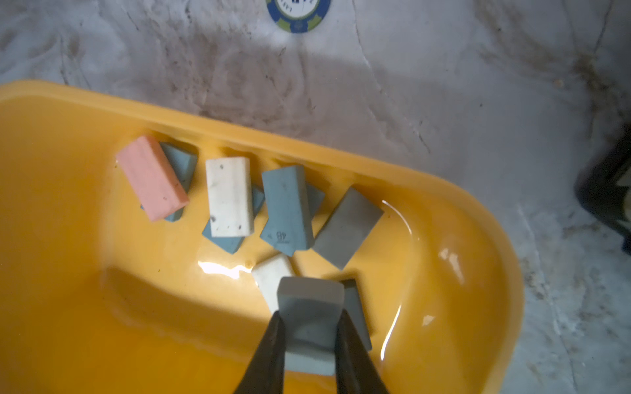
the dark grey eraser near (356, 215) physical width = 2.5 centimetres.
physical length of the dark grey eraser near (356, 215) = 4.3 centimetres.
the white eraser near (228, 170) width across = 2.5 centimetres.
